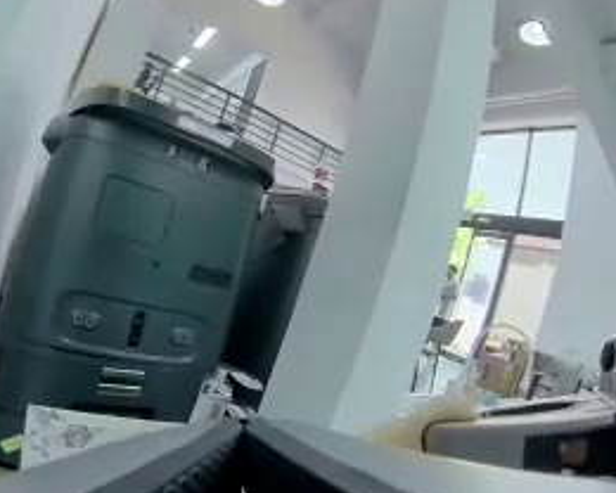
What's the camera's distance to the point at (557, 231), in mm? 5388 millimetres.
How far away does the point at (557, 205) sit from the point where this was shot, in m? 5.48 metres.
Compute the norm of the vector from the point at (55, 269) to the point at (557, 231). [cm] 660 centimetres.
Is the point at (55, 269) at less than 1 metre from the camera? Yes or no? Yes.
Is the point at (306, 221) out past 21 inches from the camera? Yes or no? Yes.
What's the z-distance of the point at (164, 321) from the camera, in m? 0.76 metres.
